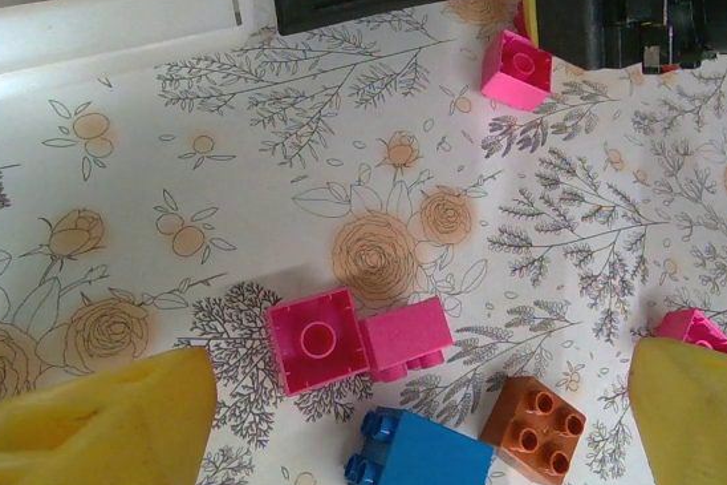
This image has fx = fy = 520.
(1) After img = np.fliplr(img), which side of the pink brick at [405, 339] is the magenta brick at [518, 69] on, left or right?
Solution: left
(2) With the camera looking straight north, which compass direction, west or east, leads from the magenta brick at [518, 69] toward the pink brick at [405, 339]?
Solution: west
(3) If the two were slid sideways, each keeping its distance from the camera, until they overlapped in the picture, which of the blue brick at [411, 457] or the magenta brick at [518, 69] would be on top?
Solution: the blue brick
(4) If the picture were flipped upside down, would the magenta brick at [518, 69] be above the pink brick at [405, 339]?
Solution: no
